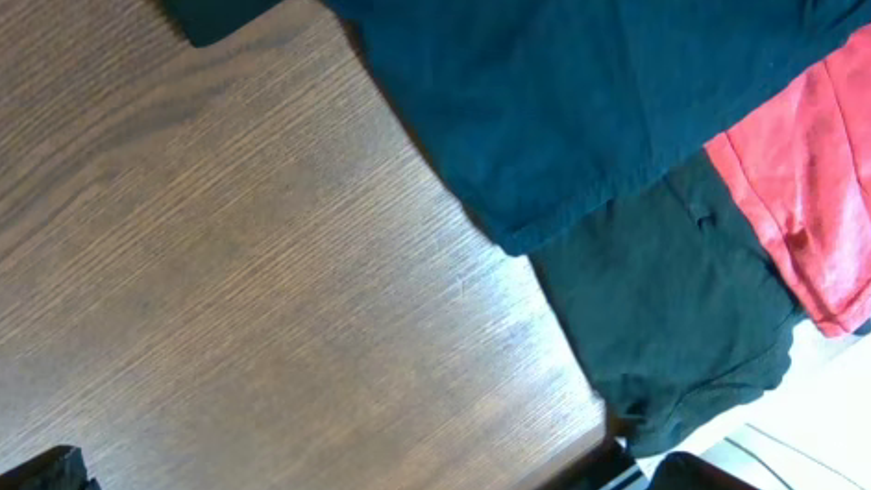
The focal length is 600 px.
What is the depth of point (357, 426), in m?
0.338
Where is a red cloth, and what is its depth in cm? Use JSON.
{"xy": [840, 161], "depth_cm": 31.5}
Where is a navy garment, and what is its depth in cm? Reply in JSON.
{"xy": [577, 49], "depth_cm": 25.9}
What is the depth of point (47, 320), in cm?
27.4
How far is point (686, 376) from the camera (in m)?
0.362
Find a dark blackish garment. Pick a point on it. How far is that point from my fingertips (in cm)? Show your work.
Where the fingertips would meet: pixel (367, 480), depth ≈ 9.5 cm
Dark blackish garment: pixel (679, 315), depth ≈ 34.2 cm
Forward = object depth − fingertip depth = 34.2 − 9.5 = 24.7 cm
Right of the fingertips ≈ 17.8 cm
Down from the fingertips ≈ -0.3 cm
Straight-line distance = √(forward² + right² + down²) = √(24.7² + 17.8² + (-0.3)²) = 30.4 cm
